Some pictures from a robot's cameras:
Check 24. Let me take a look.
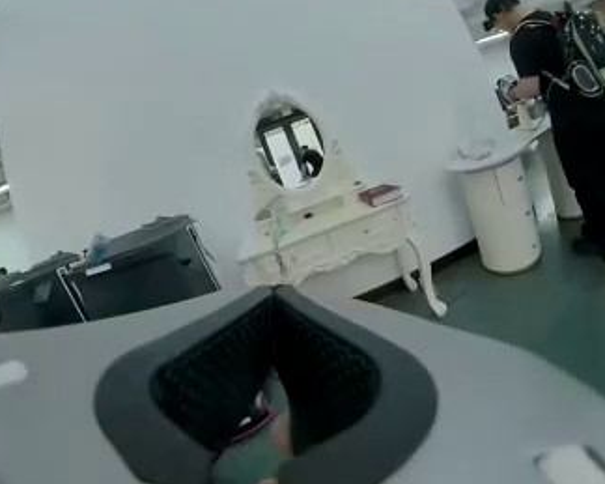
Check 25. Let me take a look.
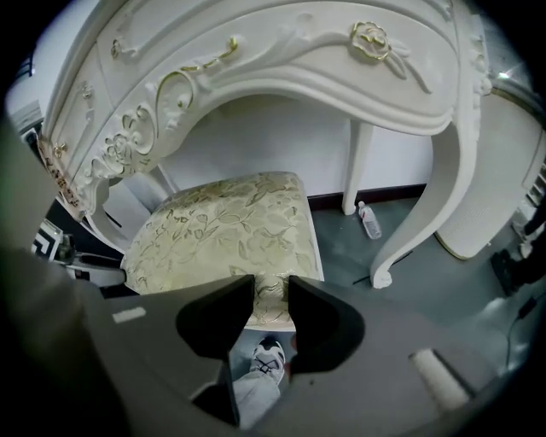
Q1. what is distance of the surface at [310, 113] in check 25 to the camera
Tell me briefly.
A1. Roughly 0.39 m from the viewpoint.

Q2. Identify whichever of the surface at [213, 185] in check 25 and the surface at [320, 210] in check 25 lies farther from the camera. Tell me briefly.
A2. The surface at [320, 210] in check 25, by depth.

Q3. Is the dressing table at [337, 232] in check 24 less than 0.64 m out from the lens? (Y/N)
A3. N.

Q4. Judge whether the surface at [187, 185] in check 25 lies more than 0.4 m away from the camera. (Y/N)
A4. Y.

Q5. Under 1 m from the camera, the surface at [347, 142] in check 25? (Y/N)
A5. Y.

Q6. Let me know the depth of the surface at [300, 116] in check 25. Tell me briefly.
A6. 0.40 m.

